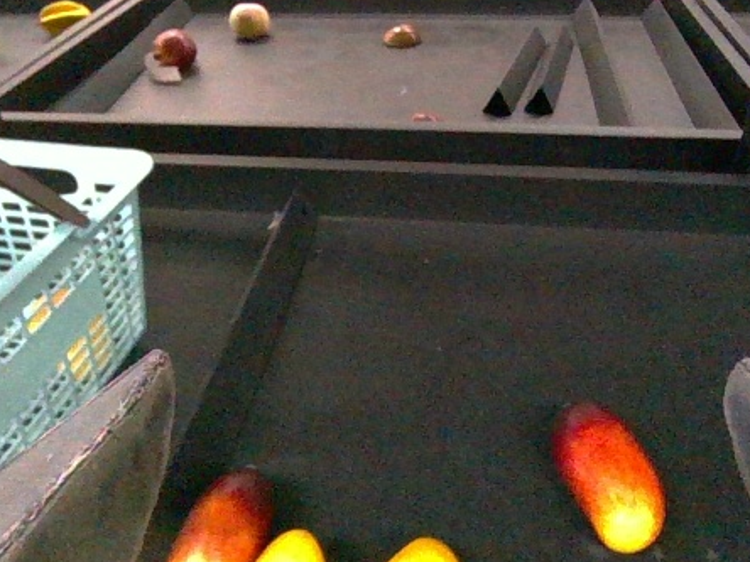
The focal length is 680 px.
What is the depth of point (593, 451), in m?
0.504
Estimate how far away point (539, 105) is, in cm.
110.6
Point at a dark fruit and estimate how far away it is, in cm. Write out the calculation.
Location: (174, 48)
Opposite edges: (154, 41), (195, 56)
Span in the image = √((195 − 154)² + (56 − 41)²) = 44 px
True span ≈ 7.9 cm
Depth = focal length × true span / span in the image = 680 × 7.9 / 44 = 122.1 cm
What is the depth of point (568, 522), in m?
0.505
